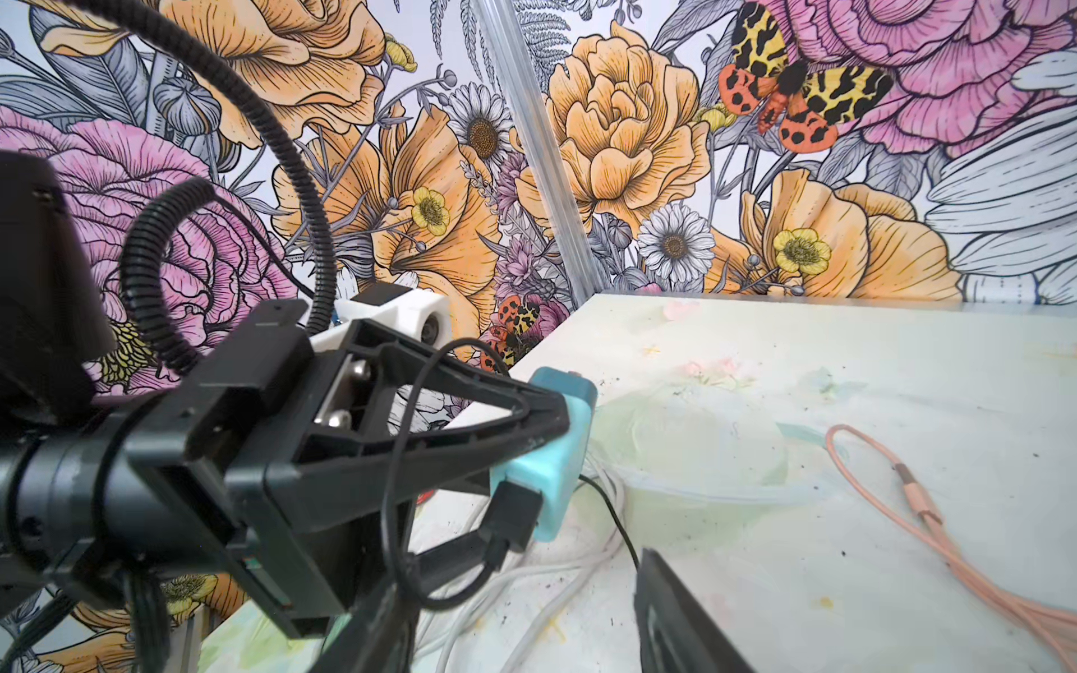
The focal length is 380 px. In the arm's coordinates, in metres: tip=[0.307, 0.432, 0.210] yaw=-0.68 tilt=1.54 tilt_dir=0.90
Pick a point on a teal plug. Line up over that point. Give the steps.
Teal plug: at (547, 468)
Where the gripper would land: below the picture
Error right in the picture ~ 0.009 m
Error up in the picture ~ 0.027 m
Picture right, in the arm's axes = (cos(yaw), sin(yaw)) = (cos(-0.68), sin(-0.68)) = (0.778, -0.629)
Picture up, in the arm's axes = (-sin(yaw), cos(yaw)) = (0.629, 0.778)
Move = error right * picture right + error up * picture up = 0.009 * (0.778, -0.629) + 0.027 * (0.629, 0.778) = (0.024, 0.015) m
New position = tip + move = (0.307, 0.432) + (0.024, 0.015) = (0.331, 0.447) m
Distance to move = sqrt(0.024**2 + 0.015**2) = 0.028 m
Already lined up (within 0.02 m)? 0.028 >= 0.02, so no
